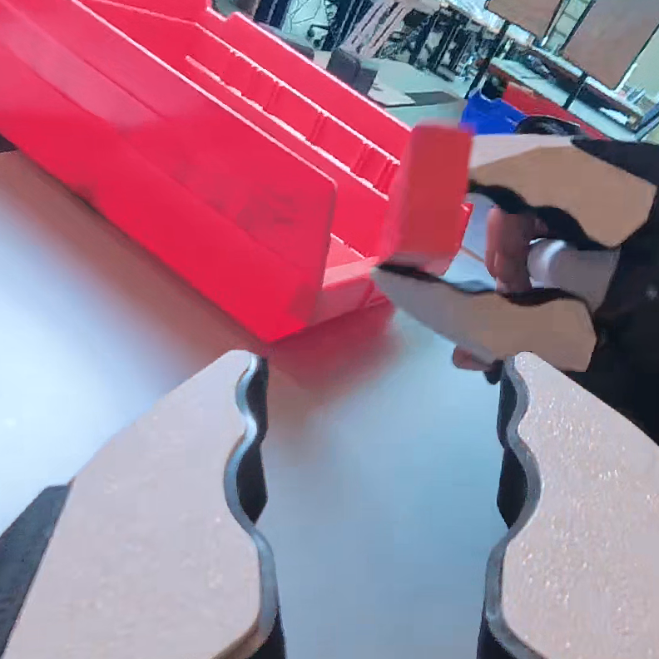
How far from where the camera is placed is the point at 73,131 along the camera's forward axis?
413 mm

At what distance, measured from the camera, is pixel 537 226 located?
0.915 feet

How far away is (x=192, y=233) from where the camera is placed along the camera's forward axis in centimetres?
38.6

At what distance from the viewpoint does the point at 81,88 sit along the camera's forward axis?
0.40 metres

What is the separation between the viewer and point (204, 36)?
1.925ft

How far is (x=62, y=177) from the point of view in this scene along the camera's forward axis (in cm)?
43.2

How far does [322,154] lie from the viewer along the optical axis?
548 millimetres
